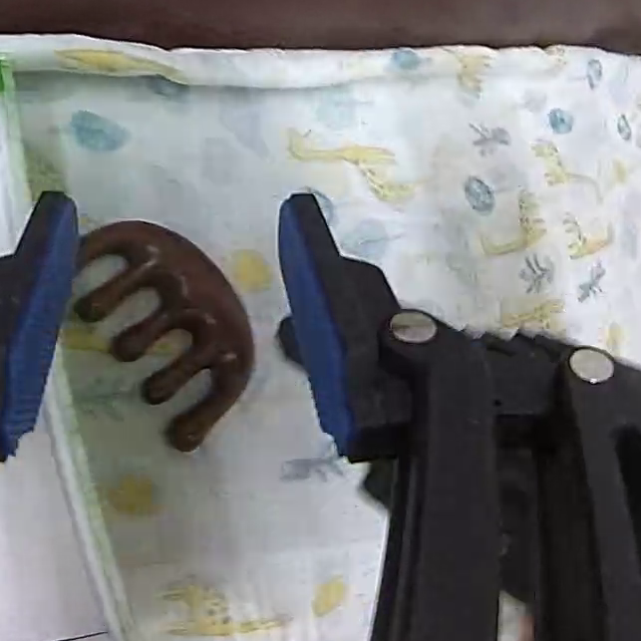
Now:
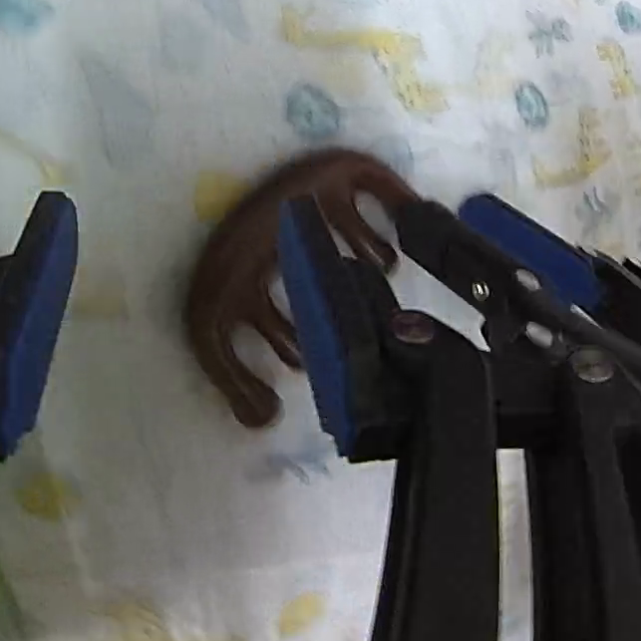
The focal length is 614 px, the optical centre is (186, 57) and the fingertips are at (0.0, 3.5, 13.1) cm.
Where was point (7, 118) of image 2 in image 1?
[97, 214]
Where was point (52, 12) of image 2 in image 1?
[128, 137]
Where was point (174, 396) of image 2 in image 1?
[224, 414]
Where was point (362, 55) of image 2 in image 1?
[347, 164]
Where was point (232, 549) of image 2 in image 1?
[275, 540]
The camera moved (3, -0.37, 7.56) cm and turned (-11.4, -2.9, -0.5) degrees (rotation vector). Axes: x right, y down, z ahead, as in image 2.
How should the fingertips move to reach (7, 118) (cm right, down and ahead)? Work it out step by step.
Match in image 1: (97, 214)
Lens distortion: small
With the camera's turn undone = (97, 214) rotated by (11.4, 2.9, 0.5) degrees = (130, 87)
Disparity in x = 130 - 7 = 123 px
Pixels from centre = 130 - 186 = -56 px
Depth = (focal length * move right - pixels from centre * move ahead) / disparity = (614 * 3 - (-56) * 7.56) / 123 = (1842 - (-423.36)) / 123 = 2265.36 / 123 = 18.4 cm
Right of the camera: about -5.6 cm
Down from the camera: about 1.9 cm
From the fingertips = (right, down, depth) - fingertips = (-5.6, 1.9, 18.4) - (0.0, 3.5, 13.1) = (-5.6, -1.6, 5.3) cm
If I closed now, would that point be between the fingertips? no
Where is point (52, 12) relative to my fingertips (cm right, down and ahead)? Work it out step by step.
Match in image 1: (128, 137)
Lens distortion: small
With the camera's turn undone = (128, 137) rotated by (11.4, 2.9, 0.5) degrees = (159, 14)
Disparity in x = 159 - 52 = 107 px
Pixels from centre = 159 - 186 = -27 px
Depth = (focal length * move right - pixels from centre * move ahead) / disparity = (614 * 3 - (-27) * 7.56) / 107 = (1842 - (-204.12)) / 107 = 2046.12 / 107 = 19.1 cm
Right of the camera = (x - centre x) * depth / focal length = (52 - 186) * 19.1 / 614 = -4.2 cm
Down from the camera = (y - centre y) * depth / focal length = (12 - 57) * 19.1 / 614 = -1.4 cm
From the fingertips = (right, down, depth) - fingertips = (-4.2, -1.4, 19.1) - (0.0, 3.5, 13.1) = (-4.2, -4.9, 6.0) cm
If I closed now, would that point be between the fingertips? no
